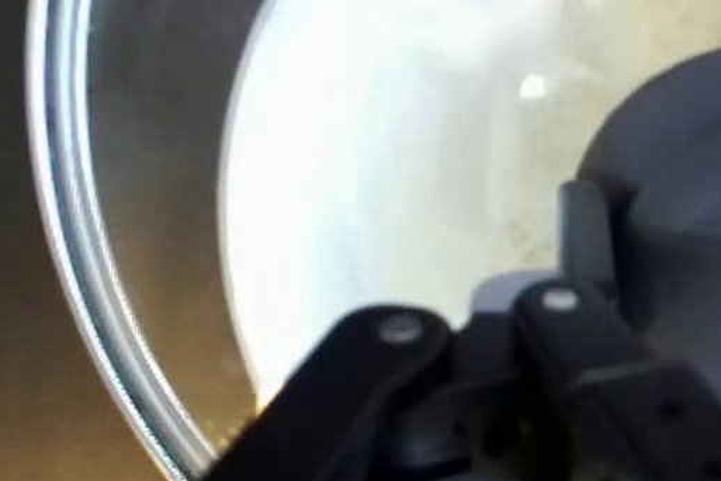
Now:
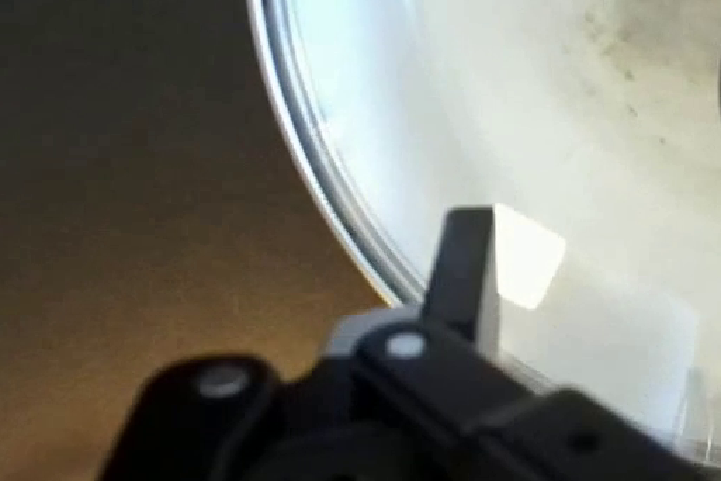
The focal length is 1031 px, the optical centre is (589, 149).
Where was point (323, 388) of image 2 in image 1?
on the gripper
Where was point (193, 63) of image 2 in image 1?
hidden
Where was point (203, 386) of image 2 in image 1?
on the gripper
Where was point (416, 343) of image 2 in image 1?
on the gripper
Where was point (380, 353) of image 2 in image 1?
on the gripper
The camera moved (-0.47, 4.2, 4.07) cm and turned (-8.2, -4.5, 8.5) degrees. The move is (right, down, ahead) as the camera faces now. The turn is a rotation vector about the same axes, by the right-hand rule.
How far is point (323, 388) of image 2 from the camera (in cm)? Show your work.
Same point in image 1: it moves with the camera, so can't triangulate
Estimated depth ≈ 11.5 cm
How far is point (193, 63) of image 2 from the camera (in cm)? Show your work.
Same point in image 1: hidden, so can't triangulate
Estimated depth ≈ 31.6 cm
